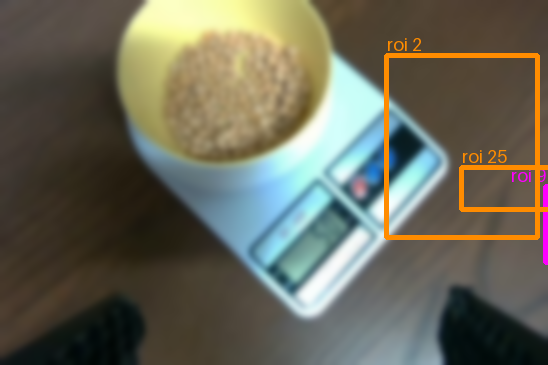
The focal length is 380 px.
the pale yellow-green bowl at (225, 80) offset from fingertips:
4.4 cm to the left, 2.4 cm up, 18.1 cm forward.
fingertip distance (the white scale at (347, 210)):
16.6 cm.
